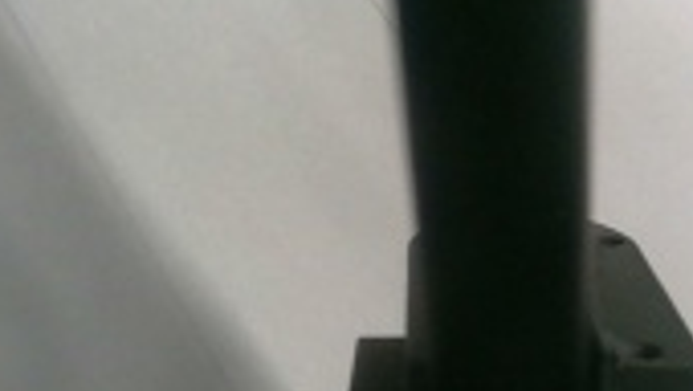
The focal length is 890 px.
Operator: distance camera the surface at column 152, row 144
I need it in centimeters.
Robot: 21.5 cm.
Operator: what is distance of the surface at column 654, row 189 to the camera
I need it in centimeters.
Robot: 24.7 cm.
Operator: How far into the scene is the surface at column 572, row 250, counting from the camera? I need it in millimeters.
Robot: 68 mm.
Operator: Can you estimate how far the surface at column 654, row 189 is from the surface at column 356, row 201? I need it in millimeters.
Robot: 89 mm.
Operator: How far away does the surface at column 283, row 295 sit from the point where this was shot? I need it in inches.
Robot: 7.9 in.
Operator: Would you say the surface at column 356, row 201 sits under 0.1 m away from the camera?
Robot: No.
